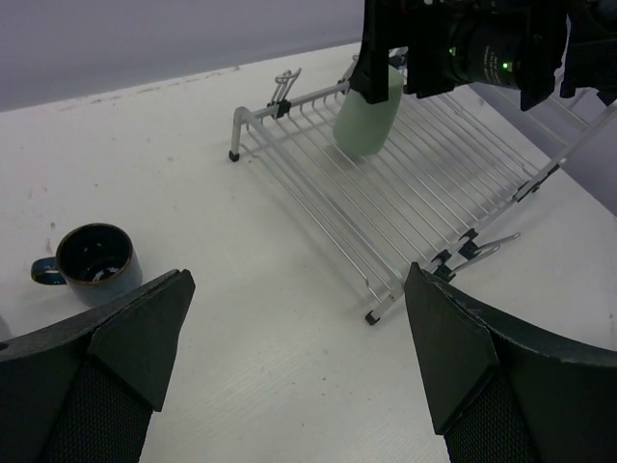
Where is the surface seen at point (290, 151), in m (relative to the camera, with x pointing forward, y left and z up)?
(0.573, 0.036, 0.126)

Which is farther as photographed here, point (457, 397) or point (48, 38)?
point (48, 38)

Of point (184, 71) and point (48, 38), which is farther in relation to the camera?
point (184, 71)

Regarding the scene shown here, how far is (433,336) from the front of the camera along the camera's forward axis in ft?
0.372

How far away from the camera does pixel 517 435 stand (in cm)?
7.3

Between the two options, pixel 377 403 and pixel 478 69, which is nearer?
pixel 478 69

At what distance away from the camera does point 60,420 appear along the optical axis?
7.3 centimetres

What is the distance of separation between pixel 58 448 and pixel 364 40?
387 mm

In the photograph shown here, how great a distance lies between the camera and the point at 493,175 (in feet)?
2.132

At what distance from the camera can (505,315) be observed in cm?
9.5

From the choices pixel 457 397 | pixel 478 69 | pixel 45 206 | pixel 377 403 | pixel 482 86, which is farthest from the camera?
pixel 482 86

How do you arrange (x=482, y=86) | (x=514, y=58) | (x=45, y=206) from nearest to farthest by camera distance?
(x=514, y=58) < (x=45, y=206) < (x=482, y=86)

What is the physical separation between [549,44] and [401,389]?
1.147 ft

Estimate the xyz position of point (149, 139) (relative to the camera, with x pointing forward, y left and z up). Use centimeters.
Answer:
(52.5, 23.1, 13.4)

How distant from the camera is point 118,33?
0.539 m

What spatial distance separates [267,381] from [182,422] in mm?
88

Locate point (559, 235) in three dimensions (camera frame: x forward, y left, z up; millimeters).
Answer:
(605, -399, -2)

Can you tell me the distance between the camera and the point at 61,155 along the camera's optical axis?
478 mm

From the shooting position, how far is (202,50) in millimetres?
637

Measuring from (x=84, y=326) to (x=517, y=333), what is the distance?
9.8cm

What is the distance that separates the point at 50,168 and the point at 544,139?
0.849 metres

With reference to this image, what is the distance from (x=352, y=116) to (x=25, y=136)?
0.426 meters

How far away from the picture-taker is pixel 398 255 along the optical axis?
51.2 centimetres
